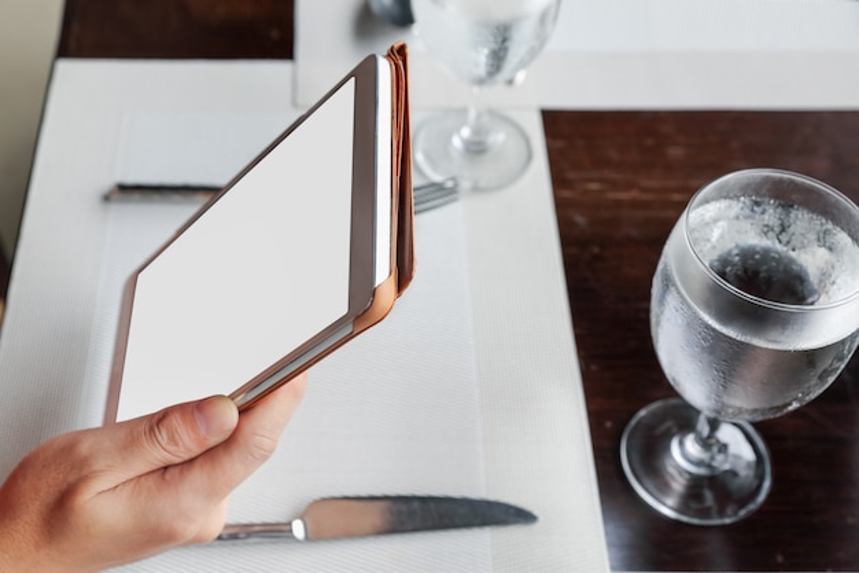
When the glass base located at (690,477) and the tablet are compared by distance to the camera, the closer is the tablet.
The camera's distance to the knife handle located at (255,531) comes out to 27 inches.
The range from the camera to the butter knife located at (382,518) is 27 inches.
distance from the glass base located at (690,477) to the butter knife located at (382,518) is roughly 6 inches
